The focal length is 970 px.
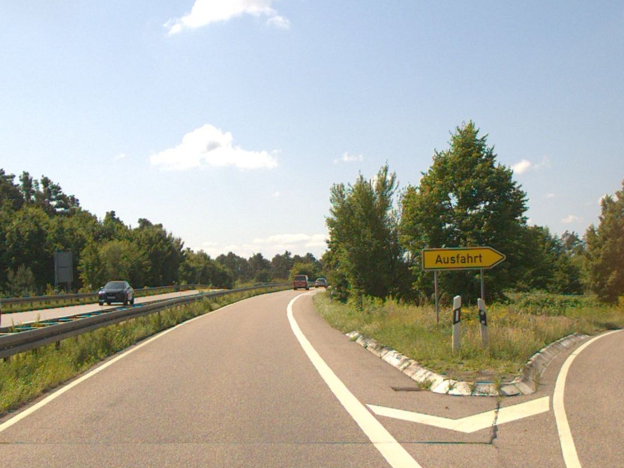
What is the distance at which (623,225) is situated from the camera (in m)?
67.9

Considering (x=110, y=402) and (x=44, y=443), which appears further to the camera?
(x=110, y=402)

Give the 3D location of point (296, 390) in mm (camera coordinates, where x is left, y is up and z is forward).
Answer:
(229, -2148, 13837)

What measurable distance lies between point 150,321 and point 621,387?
18.8 metres

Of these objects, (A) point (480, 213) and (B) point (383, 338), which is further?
(A) point (480, 213)

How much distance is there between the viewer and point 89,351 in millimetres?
19142

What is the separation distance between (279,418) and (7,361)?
18.9 feet

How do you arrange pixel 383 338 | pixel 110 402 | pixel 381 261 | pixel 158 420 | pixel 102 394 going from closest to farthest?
pixel 158 420
pixel 110 402
pixel 102 394
pixel 383 338
pixel 381 261

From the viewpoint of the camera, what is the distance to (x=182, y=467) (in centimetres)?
818

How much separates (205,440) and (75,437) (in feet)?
4.49

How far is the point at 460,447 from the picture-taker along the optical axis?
937 cm

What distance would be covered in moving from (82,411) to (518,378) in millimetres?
6146

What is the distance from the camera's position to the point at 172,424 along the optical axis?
10.7 m

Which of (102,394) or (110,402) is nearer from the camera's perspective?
(110,402)

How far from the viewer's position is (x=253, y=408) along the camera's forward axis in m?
12.0

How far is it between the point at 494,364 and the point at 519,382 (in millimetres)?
2005

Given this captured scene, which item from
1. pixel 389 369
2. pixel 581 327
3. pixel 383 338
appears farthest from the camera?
pixel 581 327

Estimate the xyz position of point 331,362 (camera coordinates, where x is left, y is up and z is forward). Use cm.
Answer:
(-37, -235, 1852)

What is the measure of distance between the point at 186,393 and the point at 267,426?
3.44 m

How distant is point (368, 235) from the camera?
44.0m

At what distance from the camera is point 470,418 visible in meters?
11.1

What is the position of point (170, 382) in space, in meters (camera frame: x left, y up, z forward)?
(2.23, -2.22, 15.10)

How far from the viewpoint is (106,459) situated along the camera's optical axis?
8.46m
